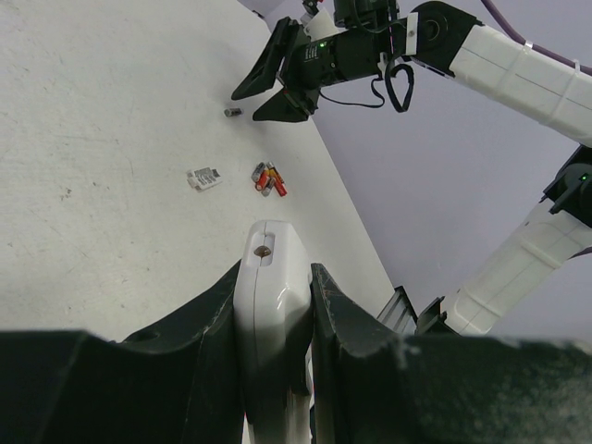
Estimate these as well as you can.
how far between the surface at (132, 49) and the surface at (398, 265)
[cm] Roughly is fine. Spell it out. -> sixty-five centimetres
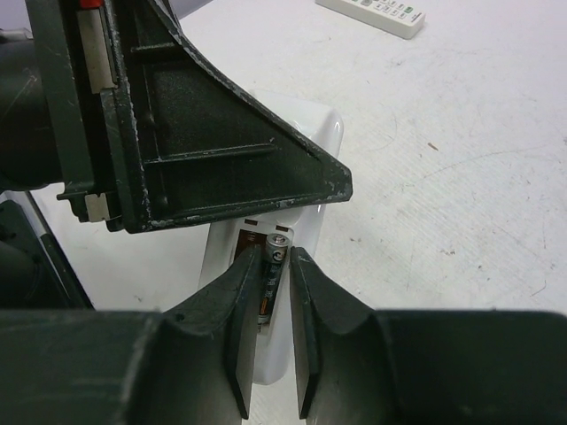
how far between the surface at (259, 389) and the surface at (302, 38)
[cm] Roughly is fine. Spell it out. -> forty-one centimetres
